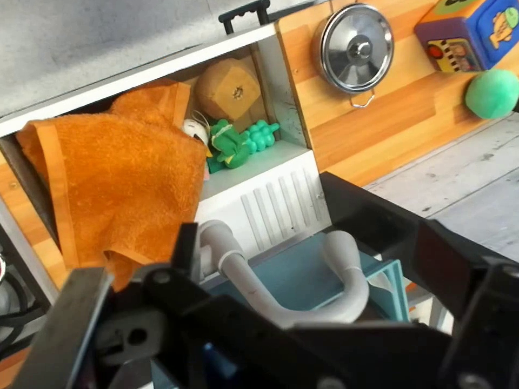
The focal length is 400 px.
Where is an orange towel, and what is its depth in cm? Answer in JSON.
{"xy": [118, 162], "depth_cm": 40.7}
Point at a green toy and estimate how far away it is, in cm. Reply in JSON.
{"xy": [260, 131], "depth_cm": 54.4}
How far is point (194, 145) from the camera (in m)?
0.425
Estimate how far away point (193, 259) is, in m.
0.125
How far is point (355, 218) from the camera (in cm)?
47.7
